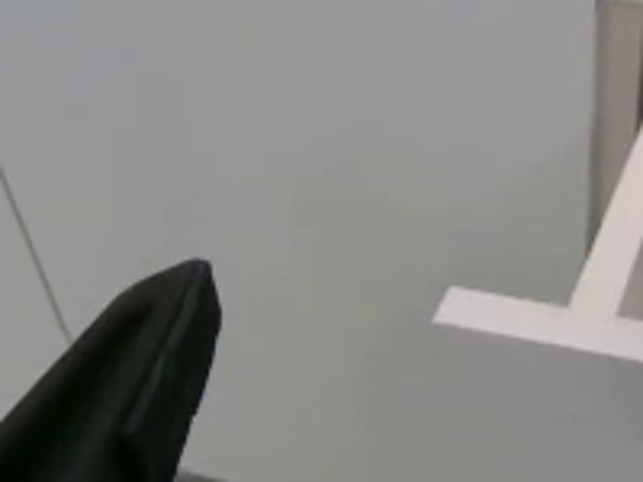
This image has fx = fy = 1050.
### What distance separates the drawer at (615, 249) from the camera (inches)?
15.6 inches.

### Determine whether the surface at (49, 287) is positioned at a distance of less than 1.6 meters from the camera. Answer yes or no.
Yes

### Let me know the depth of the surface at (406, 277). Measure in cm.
The camera is 61.6 centimeters from the surface at (406, 277).

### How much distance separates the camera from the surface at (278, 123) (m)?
Maybe 0.595 meters.

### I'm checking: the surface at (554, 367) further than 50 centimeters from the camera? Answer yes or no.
No

